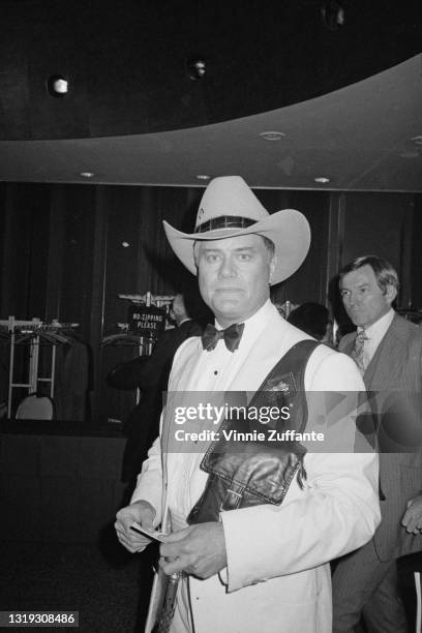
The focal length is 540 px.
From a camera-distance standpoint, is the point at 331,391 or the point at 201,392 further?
the point at 201,392

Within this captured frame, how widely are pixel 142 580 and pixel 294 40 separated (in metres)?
3.49

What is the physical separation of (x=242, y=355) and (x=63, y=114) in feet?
12.5

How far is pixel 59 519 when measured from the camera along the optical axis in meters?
3.52

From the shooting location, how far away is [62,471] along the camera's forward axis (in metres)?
3.47

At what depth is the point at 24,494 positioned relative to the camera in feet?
11.4

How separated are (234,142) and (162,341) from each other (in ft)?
9.27

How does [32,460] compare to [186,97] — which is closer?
[32,460]

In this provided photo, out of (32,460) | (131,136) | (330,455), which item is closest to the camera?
(330,455)

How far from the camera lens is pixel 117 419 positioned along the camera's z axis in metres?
7.06

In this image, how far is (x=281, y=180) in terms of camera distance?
21.8 feet

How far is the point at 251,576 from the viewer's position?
1.12 meters

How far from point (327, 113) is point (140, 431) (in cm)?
298

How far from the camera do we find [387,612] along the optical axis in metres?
2.31

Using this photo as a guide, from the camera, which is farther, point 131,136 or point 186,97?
point 131,136

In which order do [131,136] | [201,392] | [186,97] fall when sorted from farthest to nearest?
[131,136] > [186,97] > [201,392]

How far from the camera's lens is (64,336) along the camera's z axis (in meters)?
6.33

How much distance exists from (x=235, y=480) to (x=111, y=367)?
611cm

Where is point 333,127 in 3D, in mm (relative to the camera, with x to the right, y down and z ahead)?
(1080, -1664, 4730)

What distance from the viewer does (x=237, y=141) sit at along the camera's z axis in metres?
5.11

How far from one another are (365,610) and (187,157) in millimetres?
4602

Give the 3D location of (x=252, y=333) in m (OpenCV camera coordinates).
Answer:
(0.12, 0.05, 1.49)

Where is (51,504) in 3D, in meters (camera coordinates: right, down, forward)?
(-1.04, 1.22, 3.49)
